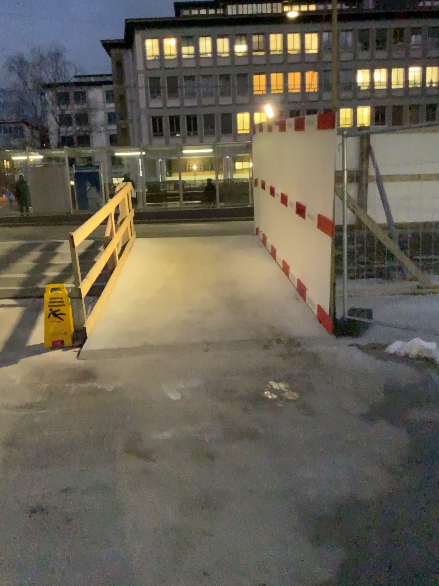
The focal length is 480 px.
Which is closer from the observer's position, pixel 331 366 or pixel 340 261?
pixel 331 366

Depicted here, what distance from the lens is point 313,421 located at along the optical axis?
3.09m

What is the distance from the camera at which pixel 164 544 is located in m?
2.07

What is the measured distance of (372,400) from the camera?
10.9ft

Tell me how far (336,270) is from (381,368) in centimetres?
127

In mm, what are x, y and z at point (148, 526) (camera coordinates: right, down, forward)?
(-315, 1082, 2184)

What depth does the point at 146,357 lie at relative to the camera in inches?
171

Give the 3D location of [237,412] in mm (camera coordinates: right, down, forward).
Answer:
(130, 844, 3260)

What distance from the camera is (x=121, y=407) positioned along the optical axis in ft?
11.1

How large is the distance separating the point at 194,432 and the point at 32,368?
1.90 meters

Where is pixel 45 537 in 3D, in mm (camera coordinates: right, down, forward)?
(-764, 1110, 2139)

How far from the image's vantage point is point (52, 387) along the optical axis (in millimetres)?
3777

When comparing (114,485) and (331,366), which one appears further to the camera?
(331,366)

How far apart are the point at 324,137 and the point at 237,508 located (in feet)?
11.5

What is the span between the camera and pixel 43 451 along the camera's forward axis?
285 centimetres

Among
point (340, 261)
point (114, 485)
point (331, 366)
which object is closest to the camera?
point (114, 485)

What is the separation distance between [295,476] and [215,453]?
0.49m

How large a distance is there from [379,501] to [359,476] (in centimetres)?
21

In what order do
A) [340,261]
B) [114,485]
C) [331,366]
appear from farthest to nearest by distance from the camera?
1. [340,261]
2. [331,366]
3. [114,485]

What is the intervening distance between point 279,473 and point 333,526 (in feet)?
1.48

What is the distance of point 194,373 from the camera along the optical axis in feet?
13.0

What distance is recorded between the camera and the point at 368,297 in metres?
4.93
